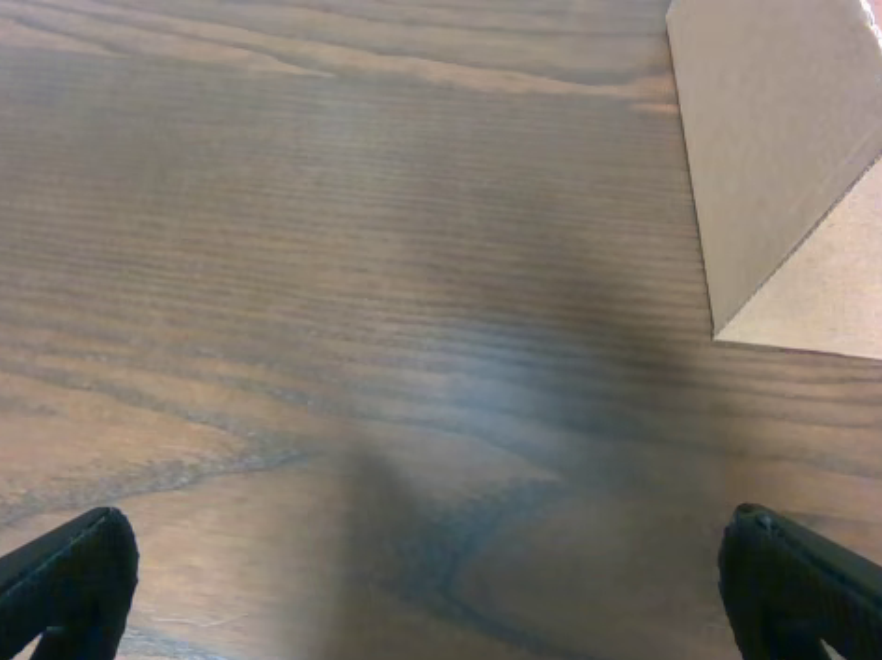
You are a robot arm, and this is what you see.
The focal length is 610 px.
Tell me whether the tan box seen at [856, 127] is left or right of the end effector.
right
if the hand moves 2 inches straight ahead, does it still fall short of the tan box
yes
